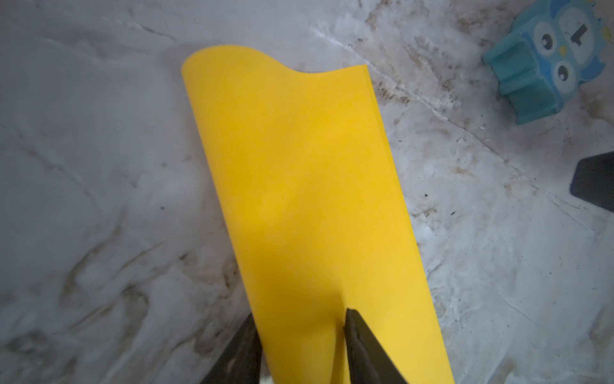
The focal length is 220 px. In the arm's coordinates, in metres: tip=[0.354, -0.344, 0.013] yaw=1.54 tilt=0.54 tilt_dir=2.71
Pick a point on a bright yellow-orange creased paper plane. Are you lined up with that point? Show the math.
Bright yellow-orange creased paper plane: pixel (291, 128)
Where the gripper would land: (300, 327)
Error right in the picture: about -0.005 m
Error up in the picture: about 0.082 m
Picture right, in the arm's axes = (cos(yaw), sin(yaw)) = (cos(1.54), sin(1.54)) = (0.031, 1.000)
Picture up, in the arm's axes = (-sin(yaw), cos(yaw)) = (-1.000, 0.031)
Move = error right * picture right + error up * picture up = -0.005 * (0.031, 1.000) + 0.082 * (-1.000, 0.031) = (-0.082, -0.002) m
Target = tip + move = (0.354, -0.344) + (-0.082, -0.002) = (0.272, -0.346) m
Distance to move = sqrt((-0.082)^2 + (-0.002)^2) = 0.082 m
Lined up (within 0.02 m)? 0.082 >= 0.02, so no
